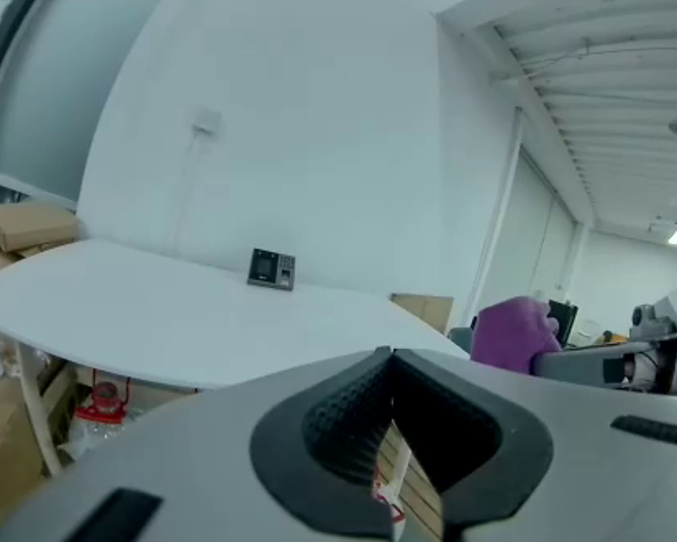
Now determine: pixel (x=272, y=329) or pixel (x=356, y=282), which is farther from the camera? Answer: pixel (x=356, y=282)
As seen in the photo, which lies farther from the camera: pixel (x=227, y=359) or pixel (x=574, y=357)? Answer: pixel (x=227, y=359)
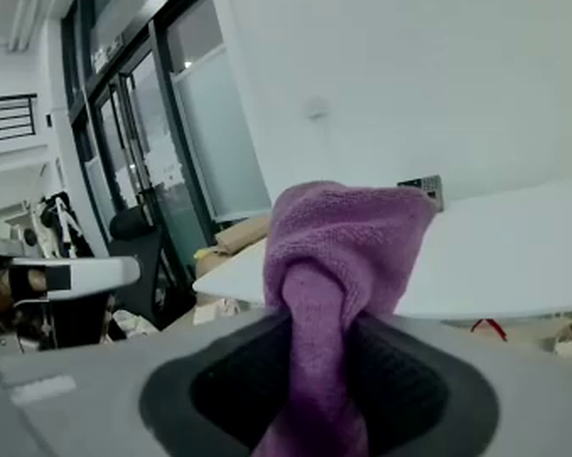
Now determine: pixel (x=437, y=199) or pixel (x=193, y=275), which is farther from the camera? Answer: pixel (x=193, y=275)
As seen in the photo, which lies farther from the camera: pixel (x=312, y=41) or pixel (x=458, y=53)? Answer: pixel (x=312, y=41)
